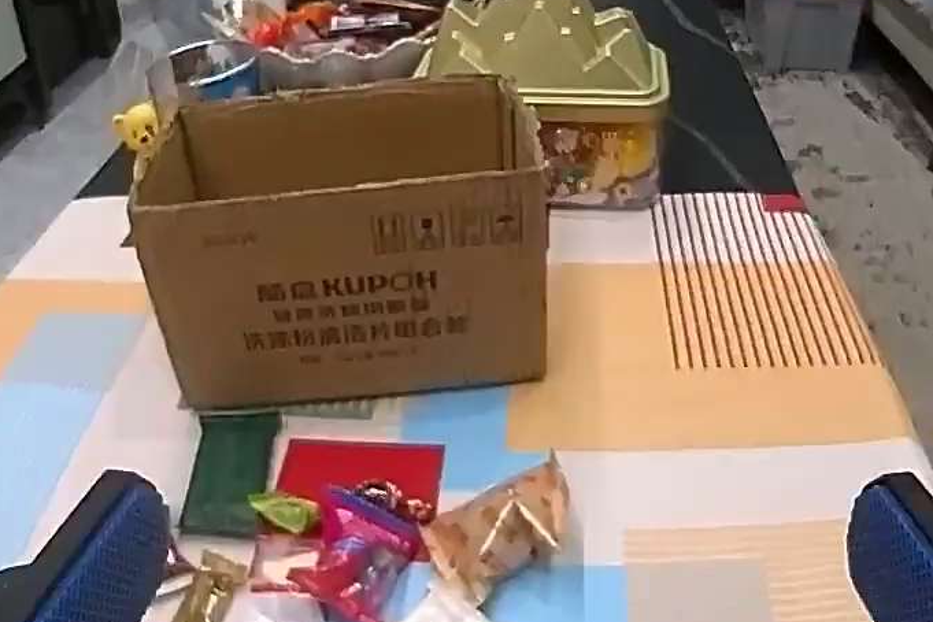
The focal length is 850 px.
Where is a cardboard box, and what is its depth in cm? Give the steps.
Location: (355, 239)
Edges: (142, 261), (546, 224)
Size in pixels = √((546 − 142)² + (261 − 224)²) = 406 px
Physical size ≈ 22.5 cm
Depth = focal length × physical size ÷ size in pixels = 850 × 22.5 ÷ 406 = 47.1 cm
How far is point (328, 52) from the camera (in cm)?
72.3
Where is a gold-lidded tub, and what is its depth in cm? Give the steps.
Location: (591, 78)
Edges: (486, 2), (659, 176)
Size in pixels = √((659 − 486)² + (176 − 2)²) = 245 px
Physical size ≈ 19.7 cm
Depth = focal length × physical size ÷ size in pixels = 850 × 19.7 ÷ 245 = 68.3 cm
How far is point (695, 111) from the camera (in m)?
0.85
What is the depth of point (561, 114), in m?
0.65
